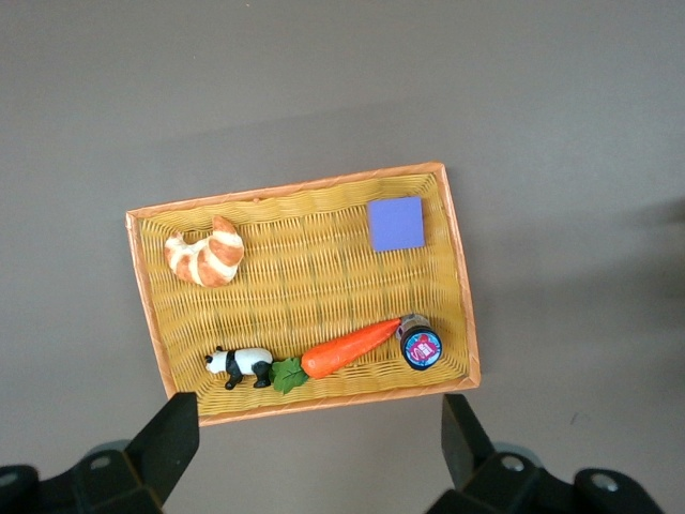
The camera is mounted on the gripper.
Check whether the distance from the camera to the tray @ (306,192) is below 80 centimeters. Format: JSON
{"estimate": true}
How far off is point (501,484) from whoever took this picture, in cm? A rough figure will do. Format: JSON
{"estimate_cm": 10}
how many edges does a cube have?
A cube has 12 edges.
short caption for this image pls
Wicker basket of assorted small items
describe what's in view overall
A rectangular yellow wicker basket with an orange-brown rim sits on a plain gray surface. It holds a toy croissant, a blue block, a toy panda, a carrot with a green leafy top and a small dark-lidded jar. Two black gripper fingers show at the bottom of the frame.
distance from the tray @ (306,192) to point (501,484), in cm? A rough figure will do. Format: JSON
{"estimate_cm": 44}
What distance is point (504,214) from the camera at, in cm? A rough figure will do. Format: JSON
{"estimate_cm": 56}
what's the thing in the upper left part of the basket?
A croissant, probably a toy
